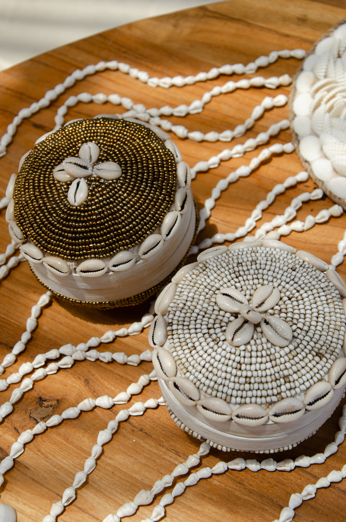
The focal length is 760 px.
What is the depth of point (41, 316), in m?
0.517
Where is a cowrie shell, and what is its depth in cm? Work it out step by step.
Position in the image: (287, 410)
Opposite edges: (268, 415), (303, 405)
Size in pixels = √((303 - 268)² + (415 - 405)²) = 36 px
True size ≈ 1.9 cm
Depth = focal length × true size / size in pixels = 760 × 1.9 / 36 = 40.1 cm
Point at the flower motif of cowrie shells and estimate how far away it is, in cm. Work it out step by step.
Position in the image: (253, 316)
Opposite edges: (217, 294), (292, 338)
Size in pixels = √((292 - 217)² + (338 - 294)²) = 87 px
True size ≈ 4.8 cm
Depth = focal length × true size / size in pixels = 760 × 4.8 / 87 = 41.9 cm
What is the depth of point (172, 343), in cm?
42.8
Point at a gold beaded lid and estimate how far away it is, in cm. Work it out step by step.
Position in the image: (104, 200)
Opposite edges: (18, 225), (173, 157)
Size in pixels = √((173 - 18)² + (225 - 157)²) = 169 px
True size ≈ 10.4 cm
Depth = focal length × true size / size in pixels = 760 × 10.4 / 169 = 46.8 cm
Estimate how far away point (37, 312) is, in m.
0.512
